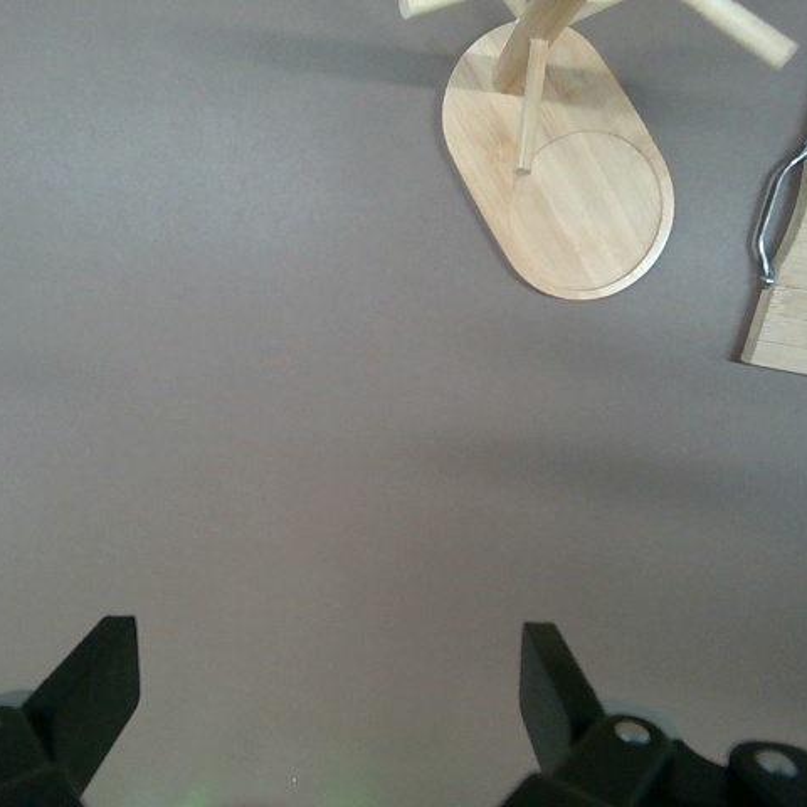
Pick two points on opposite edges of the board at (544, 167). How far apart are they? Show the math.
Real size: about 13.7 cm
Endpoints: (478, 208), (636, 112)
Size in the image = sqrt((636 - 478)^2 + (208 - 112)^2) = 185 px
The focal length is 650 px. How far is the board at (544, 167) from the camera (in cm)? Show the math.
Distance from the camera = focal length * real size / size in the image = 650 * 13.7 / 185 = 48.1 cm
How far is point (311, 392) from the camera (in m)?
0.563
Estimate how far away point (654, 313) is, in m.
0.536
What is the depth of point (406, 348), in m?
0.551
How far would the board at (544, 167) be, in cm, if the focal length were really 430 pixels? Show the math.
Distance from the camera = focal length * real size / size in the image = 430 * 13.7 / 185 = 31.8 cm
